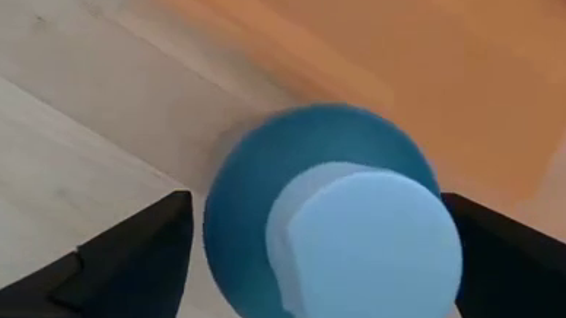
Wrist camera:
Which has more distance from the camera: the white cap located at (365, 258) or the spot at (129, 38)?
I'd go with the spot at (129, 38).
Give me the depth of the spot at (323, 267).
0.079m.
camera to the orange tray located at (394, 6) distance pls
Estimated at 0.233m.
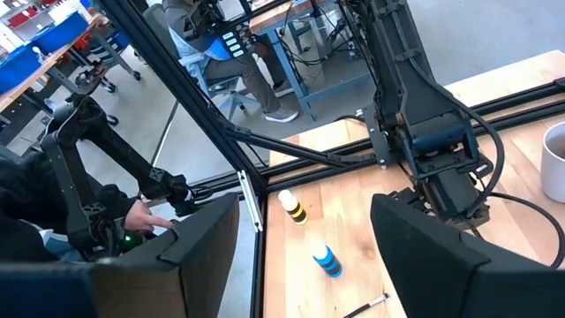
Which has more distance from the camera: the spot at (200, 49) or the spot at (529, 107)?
I'd go with the spot at (200, 49).
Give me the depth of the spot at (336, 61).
2.185m.
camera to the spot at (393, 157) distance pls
Estimated at 0.648m.
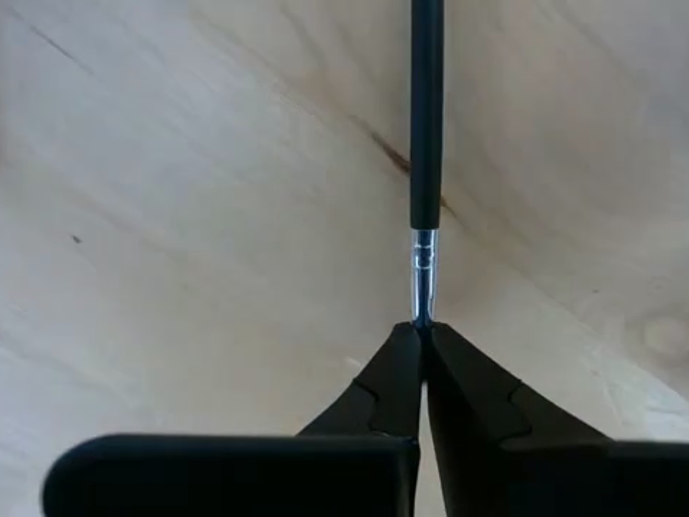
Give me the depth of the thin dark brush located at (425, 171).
0.099m.
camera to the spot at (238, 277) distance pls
Estimated at 0.116m.
